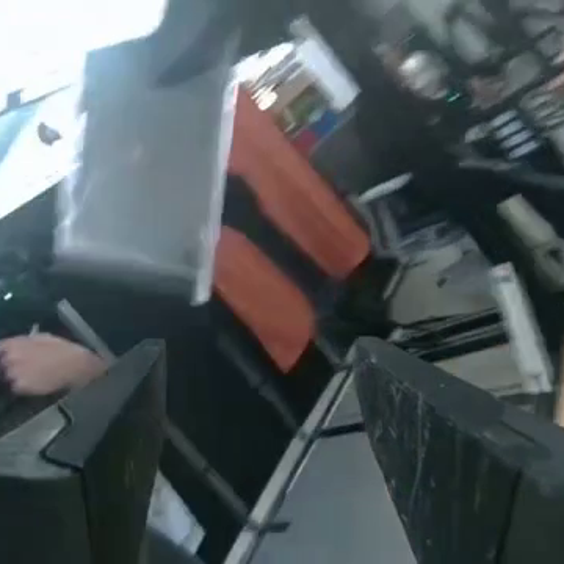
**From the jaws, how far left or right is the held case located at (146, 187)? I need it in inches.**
Roughly 1.7 inches to the left.

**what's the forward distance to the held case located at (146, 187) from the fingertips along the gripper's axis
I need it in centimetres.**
About 17.2 centimetres, forward only.

